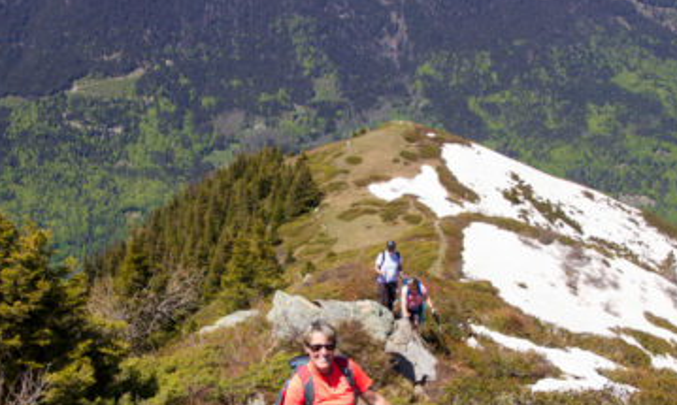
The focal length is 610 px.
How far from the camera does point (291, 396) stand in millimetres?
7130

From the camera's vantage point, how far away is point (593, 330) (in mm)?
33049

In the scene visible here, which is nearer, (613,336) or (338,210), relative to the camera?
(613,336)

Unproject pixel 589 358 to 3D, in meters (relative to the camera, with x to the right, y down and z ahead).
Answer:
(10.37, 6.48, 24.23)

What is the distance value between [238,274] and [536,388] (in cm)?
3477

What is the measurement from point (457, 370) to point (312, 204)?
192 feet

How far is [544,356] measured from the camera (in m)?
21.6

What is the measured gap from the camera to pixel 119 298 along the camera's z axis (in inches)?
1544

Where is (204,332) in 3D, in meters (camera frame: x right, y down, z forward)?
(-4.79, 4.74, 22.04)

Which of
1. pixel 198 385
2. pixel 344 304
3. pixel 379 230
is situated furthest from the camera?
pixel 379 230

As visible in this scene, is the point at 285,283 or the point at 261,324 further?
the point at 285,283

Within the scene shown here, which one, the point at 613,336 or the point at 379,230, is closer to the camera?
the point at 613,336

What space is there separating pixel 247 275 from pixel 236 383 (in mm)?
34481

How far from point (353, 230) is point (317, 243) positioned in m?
3.88

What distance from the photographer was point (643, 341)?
3414 centimetres

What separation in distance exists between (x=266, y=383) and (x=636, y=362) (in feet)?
73.7

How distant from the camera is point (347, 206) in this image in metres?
70.5

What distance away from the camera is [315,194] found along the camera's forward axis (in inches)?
3026

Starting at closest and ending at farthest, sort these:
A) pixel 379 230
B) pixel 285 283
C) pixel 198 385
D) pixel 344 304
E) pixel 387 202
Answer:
pixel 198 385
pixel 344 304
pixel 285 283
pixel 379 230
pixel 387 202

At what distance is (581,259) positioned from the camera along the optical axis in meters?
50.8

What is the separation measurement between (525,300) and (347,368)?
3022 centimetres

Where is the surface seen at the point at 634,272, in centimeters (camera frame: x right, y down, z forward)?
(2785, 661, 5531)

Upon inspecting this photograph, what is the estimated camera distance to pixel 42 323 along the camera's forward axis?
14.2 m
